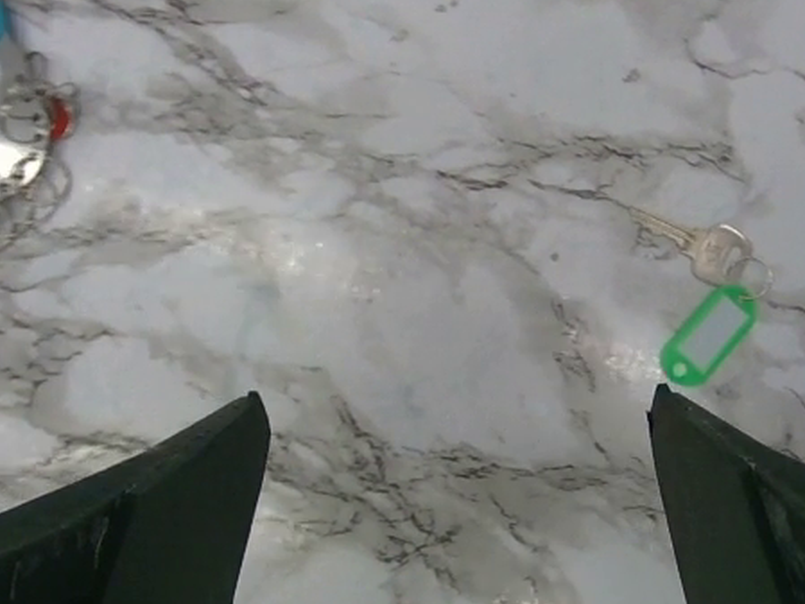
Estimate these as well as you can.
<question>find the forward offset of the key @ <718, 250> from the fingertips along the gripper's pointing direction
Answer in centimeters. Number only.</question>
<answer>13.1</answer>
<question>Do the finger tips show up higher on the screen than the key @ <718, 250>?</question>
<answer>no</answer>
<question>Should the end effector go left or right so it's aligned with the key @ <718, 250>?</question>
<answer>right</answer>
